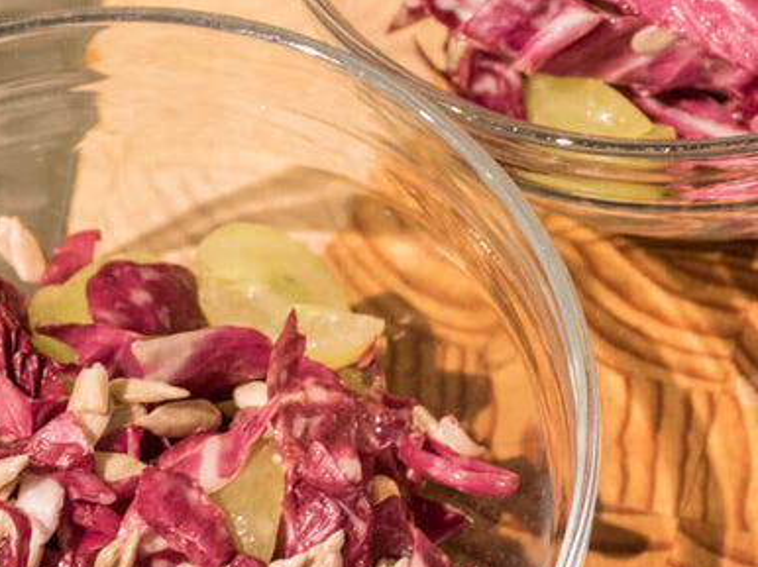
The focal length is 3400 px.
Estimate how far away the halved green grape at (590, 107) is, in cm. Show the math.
Edges: (526, 115), (674, 131)
Real size: about 2.1 cm
Size in the image = sqrt((674 - 526)^2 + (131 - 115)^2) = 149 px
Depth = focal length * real size / size in the image = 3400 * 2.1 / 149 = 47.9 cm
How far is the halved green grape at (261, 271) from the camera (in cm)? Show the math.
Edges: (194, 259), (345, 296)
Real size: about 2.2 cm
Size in the image = sqrt((345 - 194)^2 + (296 - 259)^2) = 155 px
Depth = focal length * real size / size in the image = 3400 * 2.2 / 155 = 48.3 cm
